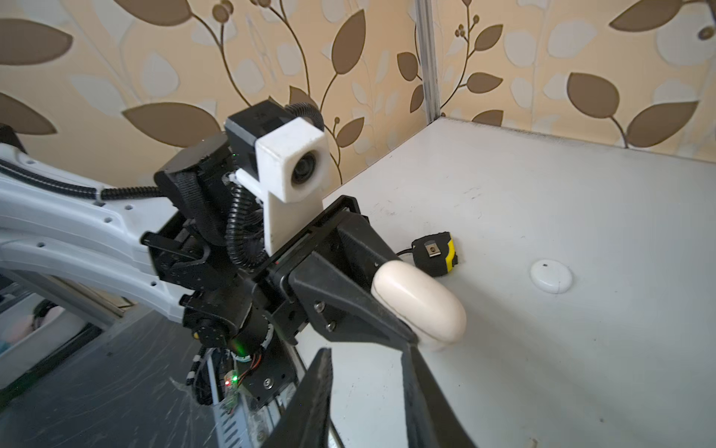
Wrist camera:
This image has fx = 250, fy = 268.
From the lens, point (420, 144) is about 75.1 cm away.
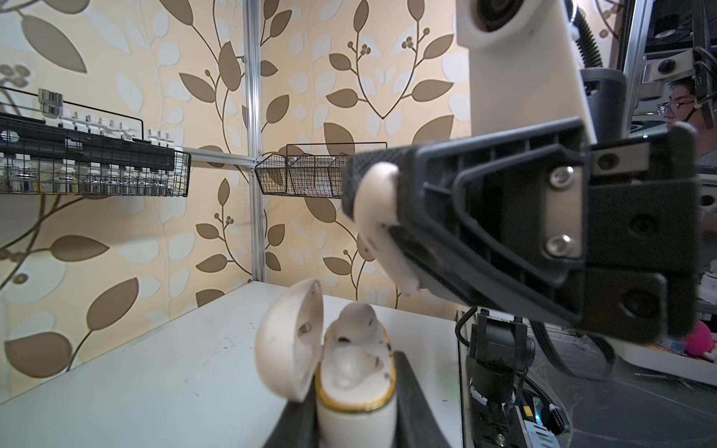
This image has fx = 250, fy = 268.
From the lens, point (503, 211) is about 9.3 cm away.
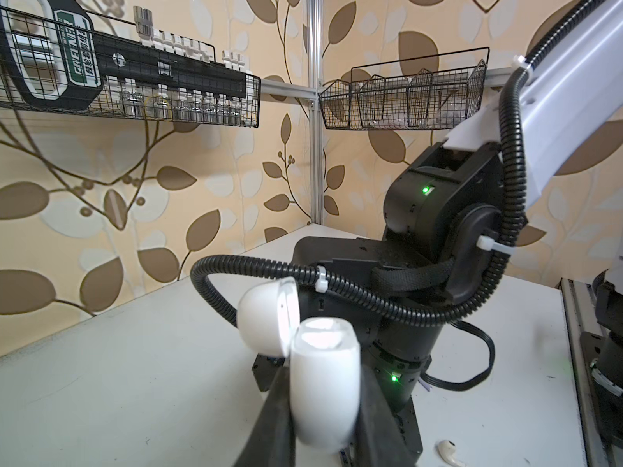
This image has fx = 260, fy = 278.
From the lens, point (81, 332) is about 47.5 cm away.
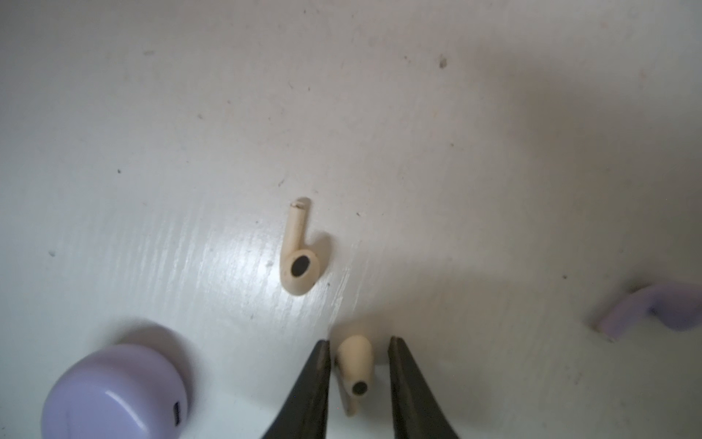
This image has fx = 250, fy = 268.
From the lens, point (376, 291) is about 9.7 cm away.
